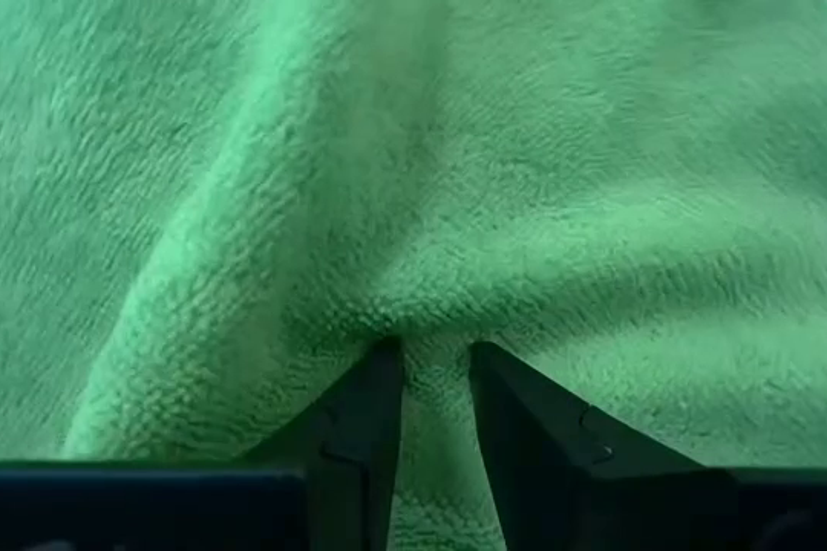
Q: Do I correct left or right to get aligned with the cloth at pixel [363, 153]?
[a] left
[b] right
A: a
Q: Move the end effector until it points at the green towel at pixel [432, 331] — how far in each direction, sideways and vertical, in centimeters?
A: Left: 0.3 centimetres, up: 1.2 centimetres.
